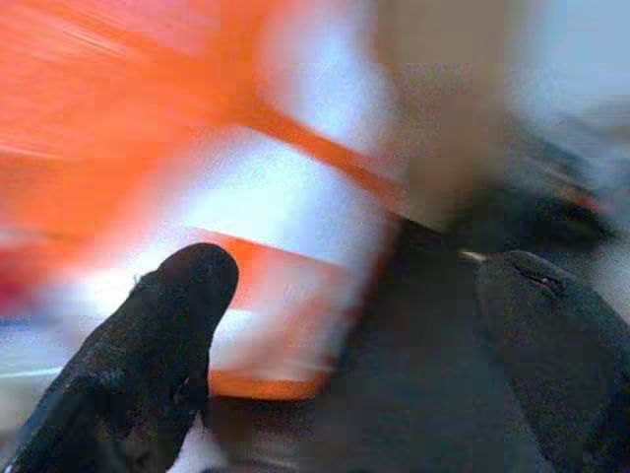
> how far away is the surface at (208, 343) from the surface at (135, 324)
Options: 26 millimetres | 12 millimetres
26 millimetres
> how far away is the surface at (328, 300) from the surface at (163, 409)
Options: 172 millimetres | 321 millimetres | 598 millimetres | 1116 millimetres
321 millimetres
> how far away is the surface at (192, 264) from the surface at (578, 451)
Options: 79 millimetres | 114 millimetres | 38 millimetres | 54 millimetres
79 millimetres
> Distance of the surface at (208, 343) from the lens?
Options: 22 millimetres | 88 millimetres | 44 millimetres
88 millimetres
> Looking at this photo, would you say the surface at (328, 300) is nearer to the camera than the surface at (135, 324)?
Options: No | Yes
No
> Could you estimate how far the surface at (163, 409) is from the camera?
Options: 41 millimetres | 67 millimetres
67 millimetres
> Let me know the depth of the surface at (192, 264).
Options: 87 millimetres | 57 millimetres
87 millimetres
> From the camera, how far is the surface at (199, 322)?
Options: 81 millimetres | 165 millimetres
81 millimetres
